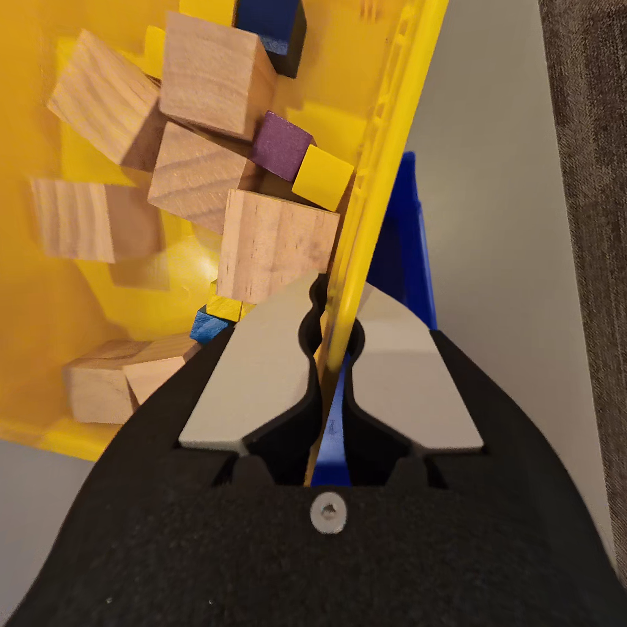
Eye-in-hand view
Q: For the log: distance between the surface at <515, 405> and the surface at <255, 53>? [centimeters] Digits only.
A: 16.1
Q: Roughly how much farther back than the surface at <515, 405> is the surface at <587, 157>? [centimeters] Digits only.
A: 72.0
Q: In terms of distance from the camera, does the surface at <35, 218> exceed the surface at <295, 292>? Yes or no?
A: Yes
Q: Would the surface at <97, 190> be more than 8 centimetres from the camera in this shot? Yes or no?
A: Yes
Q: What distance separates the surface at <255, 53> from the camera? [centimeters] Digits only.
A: 12.7
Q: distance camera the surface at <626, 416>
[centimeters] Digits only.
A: 78.9
